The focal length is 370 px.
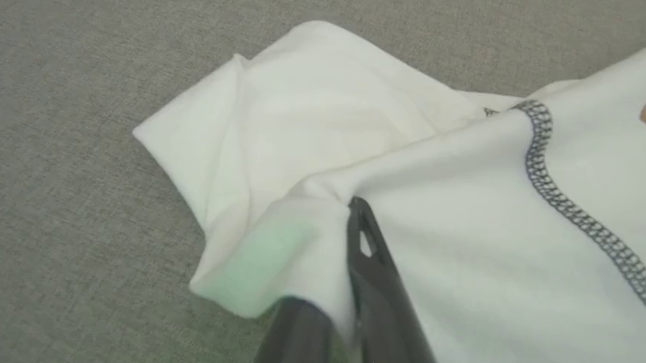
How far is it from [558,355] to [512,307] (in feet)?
0.07

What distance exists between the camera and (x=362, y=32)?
0.21m

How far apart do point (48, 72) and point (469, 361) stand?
0.771ft

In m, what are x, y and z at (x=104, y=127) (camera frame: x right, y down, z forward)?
(-0.099, -0.025, 0.169)

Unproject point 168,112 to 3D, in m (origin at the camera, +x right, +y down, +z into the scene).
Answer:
(-0.064, -0.029, 0.155)

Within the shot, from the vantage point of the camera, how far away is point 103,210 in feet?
0.48

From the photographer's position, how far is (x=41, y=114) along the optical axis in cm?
17.4

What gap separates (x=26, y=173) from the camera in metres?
0.16

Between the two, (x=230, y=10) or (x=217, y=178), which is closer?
(x=217, y=178)

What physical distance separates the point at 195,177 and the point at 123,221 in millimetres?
32

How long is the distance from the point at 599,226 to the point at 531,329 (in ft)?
0.18

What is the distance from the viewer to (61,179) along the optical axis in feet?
0.51

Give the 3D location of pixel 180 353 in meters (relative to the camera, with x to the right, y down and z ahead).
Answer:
(-0.046, 0.056, 0.120)

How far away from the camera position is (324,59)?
174 millimetres

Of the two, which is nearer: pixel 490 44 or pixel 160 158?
pixel 160 158

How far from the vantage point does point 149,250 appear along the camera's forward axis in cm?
13.8

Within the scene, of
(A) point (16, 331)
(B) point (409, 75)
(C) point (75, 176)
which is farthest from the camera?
(B) point (409, 75)

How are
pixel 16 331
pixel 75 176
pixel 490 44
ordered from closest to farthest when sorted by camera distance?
pixel 16 331 → pixel 75 176 → pixel 490 44

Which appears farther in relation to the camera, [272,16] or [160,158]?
[272,16]

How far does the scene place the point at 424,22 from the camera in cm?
21.6

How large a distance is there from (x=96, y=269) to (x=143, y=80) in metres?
0.10

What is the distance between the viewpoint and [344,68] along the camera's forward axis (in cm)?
17.4
